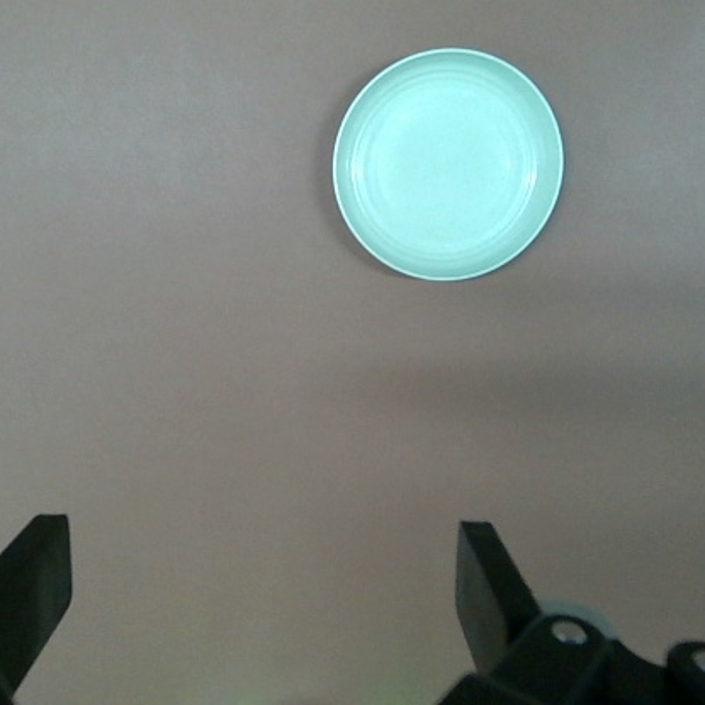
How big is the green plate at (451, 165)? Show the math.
Real span: about 20.2 cm
Opposite edges: (364, 248), (531, 81)
Span in pixels = sqrt((531 - 364)^2 + (248 - 81)^2) = 236 px
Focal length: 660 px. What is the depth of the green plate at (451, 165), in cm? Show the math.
Depth = focal length * real span / span in pixels = 660 * 20.2 / 236 = 56.5 cm
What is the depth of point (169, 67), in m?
0.60
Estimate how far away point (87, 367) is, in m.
0.65
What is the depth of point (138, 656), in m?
0.70
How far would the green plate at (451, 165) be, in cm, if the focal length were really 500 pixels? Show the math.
Depth = focal length * real span / span in pixels = 500 * 20.2 / 236 = 42.8 cm
